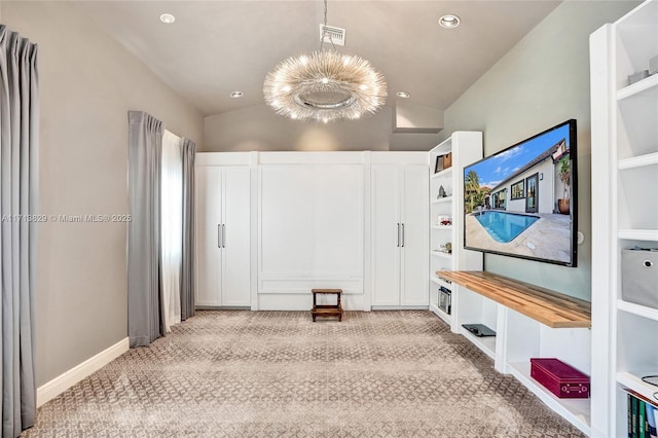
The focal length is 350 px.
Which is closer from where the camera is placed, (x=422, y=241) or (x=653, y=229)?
(x=653, y=229)

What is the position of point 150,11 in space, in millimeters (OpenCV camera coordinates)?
(-1448, -1682, 2859)

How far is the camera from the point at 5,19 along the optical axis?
6.90ft

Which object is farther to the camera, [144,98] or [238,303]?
[238,303]

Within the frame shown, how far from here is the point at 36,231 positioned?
2121 mm

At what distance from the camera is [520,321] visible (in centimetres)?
283

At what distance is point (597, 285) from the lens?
183cm

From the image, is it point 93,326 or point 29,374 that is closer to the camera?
point 29,374

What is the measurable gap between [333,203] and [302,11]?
2.35m

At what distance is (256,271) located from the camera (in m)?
4.84

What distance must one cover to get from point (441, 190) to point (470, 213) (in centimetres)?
102

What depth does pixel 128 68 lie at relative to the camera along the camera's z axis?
132 inches

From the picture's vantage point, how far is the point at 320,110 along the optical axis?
3043 mm

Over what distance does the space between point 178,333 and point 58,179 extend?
208cm

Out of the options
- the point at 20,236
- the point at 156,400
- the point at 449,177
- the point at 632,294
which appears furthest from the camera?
the point at 449,177

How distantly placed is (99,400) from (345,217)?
10.8ft

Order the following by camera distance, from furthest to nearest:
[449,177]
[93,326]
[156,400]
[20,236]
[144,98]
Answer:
1. [449,177]
2. [144,98]
3. [93,326]
4. [156,400]
5. [20,236]

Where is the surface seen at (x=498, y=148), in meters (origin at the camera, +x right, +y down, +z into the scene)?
(1.67, -0.70, 3.48)

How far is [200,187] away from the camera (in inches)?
192

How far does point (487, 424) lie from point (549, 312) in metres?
0.78

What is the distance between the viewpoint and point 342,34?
2.59 meters

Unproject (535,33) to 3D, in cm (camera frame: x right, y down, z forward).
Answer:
(171, -154, 292)

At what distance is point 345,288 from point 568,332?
2.77 metres
